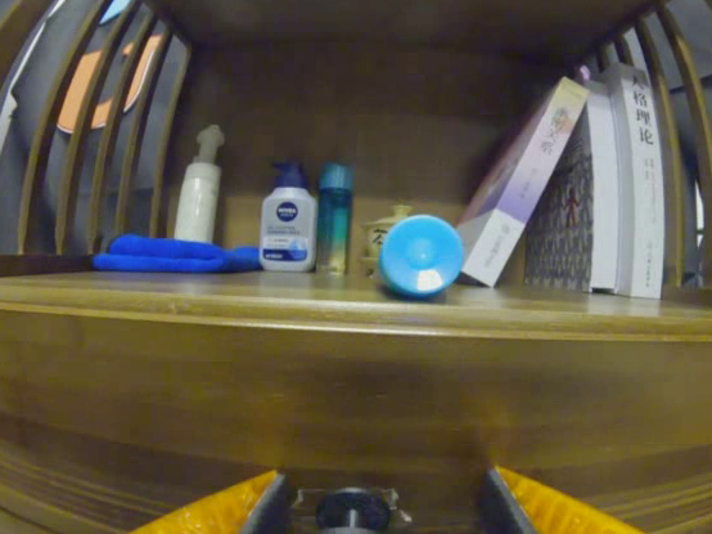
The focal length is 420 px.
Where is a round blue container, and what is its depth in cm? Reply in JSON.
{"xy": [418, 254], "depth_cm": 15.4}
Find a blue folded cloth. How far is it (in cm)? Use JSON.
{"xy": [170, 254], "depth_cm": 32.7}
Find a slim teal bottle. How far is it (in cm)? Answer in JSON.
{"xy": [334, 214], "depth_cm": 44.5}
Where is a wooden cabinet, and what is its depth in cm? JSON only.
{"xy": [365, 414], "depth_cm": 13.5}
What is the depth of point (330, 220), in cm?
44.6
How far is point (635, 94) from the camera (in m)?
0.286
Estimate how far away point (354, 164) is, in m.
0.462
